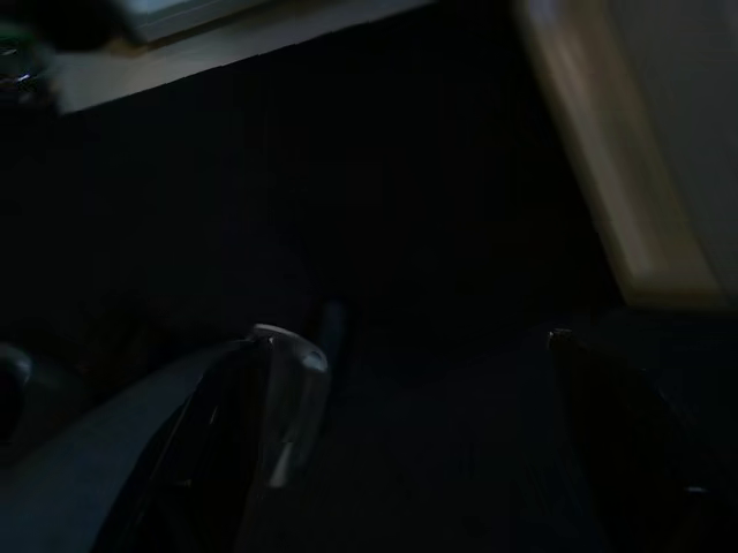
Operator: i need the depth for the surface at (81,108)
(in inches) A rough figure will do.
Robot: 23 in or so.
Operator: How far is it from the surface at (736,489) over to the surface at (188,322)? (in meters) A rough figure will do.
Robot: It comes to 0.59 m.
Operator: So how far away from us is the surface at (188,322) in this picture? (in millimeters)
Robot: I'd say 585 mm.
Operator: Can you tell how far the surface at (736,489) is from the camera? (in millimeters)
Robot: Maybe 64 mm.
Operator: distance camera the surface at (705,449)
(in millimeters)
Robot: 69 mm from the camera.
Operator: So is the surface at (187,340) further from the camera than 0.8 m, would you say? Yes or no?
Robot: no
